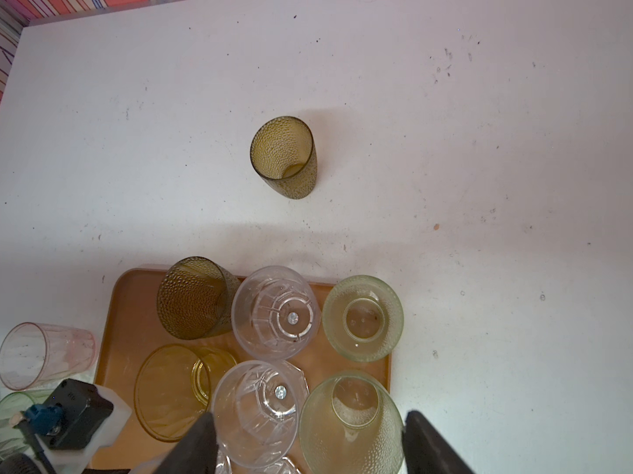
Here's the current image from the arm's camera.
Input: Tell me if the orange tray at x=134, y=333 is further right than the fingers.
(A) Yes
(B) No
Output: (B) No
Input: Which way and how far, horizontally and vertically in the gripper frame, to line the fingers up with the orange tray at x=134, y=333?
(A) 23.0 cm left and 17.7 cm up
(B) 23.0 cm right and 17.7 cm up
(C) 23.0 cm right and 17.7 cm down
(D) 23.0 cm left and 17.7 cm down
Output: (D) 23.0 cm left and 17.7 cm down
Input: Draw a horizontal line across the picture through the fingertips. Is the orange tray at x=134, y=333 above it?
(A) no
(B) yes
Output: (B) yes
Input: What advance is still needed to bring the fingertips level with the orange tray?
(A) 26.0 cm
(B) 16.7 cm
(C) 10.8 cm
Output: (A) 26.0 cm
